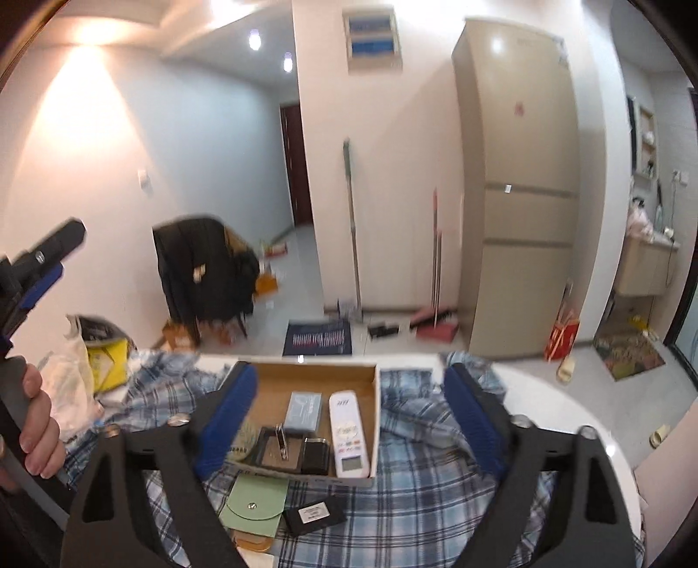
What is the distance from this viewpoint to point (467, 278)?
142.9 cm

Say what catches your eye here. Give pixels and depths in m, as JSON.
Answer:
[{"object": "cardboard box", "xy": [271, 372], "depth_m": 0.428}, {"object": "plaid cloth", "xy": [406, 503], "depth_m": 0.238}, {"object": "green pouch", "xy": [255, 503], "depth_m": 0.224}, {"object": "flat black labelled case", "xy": [315, 517], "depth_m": 0.217}, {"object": "white remote", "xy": [348, 433], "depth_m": 0.321}, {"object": "round cream tin", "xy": [244, 441], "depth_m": 0.298}]

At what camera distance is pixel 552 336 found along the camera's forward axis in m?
1.207

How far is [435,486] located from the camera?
252mm

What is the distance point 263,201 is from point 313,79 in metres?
2.378

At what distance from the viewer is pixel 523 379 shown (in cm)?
37.8

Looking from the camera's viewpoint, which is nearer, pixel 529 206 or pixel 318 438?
pixel 318 438

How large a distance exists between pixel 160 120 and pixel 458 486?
2.667 m

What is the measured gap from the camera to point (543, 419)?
11.67 inches

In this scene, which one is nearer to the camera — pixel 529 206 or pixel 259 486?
pixel 259 486

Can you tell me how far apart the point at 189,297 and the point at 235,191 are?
5.967 ft

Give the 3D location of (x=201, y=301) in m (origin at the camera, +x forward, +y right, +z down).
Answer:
(1.422, -0.868, 0.058)

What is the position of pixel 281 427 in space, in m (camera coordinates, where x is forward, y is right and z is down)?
(0.322, -0.090, 0.183)

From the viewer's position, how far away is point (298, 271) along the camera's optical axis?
2.772 metres

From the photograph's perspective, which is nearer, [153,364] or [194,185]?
[153,364]

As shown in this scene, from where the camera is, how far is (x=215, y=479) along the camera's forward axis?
26.3 cm

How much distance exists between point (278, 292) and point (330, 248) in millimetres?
879

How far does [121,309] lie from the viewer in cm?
136.1
